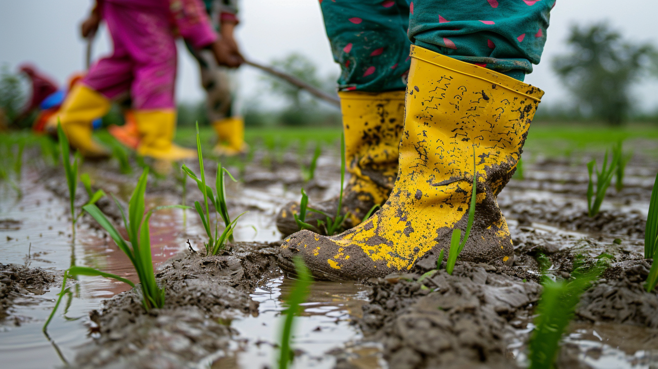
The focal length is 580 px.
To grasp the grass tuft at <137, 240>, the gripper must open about eighty-three millimetres.
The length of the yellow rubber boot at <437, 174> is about three hundred thirty-nine millimetres.
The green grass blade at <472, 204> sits six hundred ninety-three millimetres from the camera.
